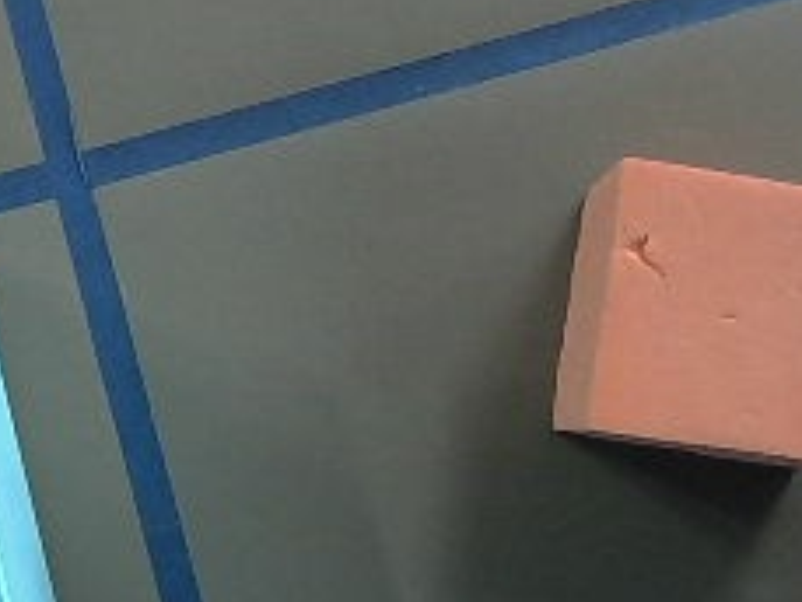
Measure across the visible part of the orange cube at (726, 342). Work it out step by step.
True span ~ 6.0 cm
Opposite edges: (710, 453), (751, 180)
Span in the image = sqrt((751 - 710)**2 + (453 - 180)**2) = 276 px
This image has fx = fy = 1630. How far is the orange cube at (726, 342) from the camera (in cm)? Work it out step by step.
Distance = focal length * true span / span in the image = 1630 * 6.0 / 276 = 35.4 cm
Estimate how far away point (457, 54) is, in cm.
41.6
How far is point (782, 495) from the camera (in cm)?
40.7
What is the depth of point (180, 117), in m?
0.416
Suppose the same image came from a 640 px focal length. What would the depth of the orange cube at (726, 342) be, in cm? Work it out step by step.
Distance = focal length * true span / span in the image = 640 * 6.0 / 276 = 13.9 cm
